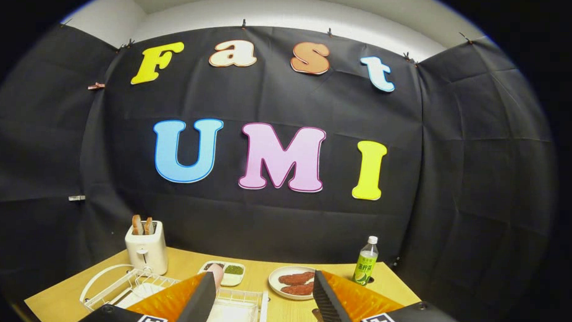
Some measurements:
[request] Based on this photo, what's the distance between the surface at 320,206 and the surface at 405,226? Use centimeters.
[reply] 51.8
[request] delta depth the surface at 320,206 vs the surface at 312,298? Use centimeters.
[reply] 38.7
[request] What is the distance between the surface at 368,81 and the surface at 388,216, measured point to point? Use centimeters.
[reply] 78.1
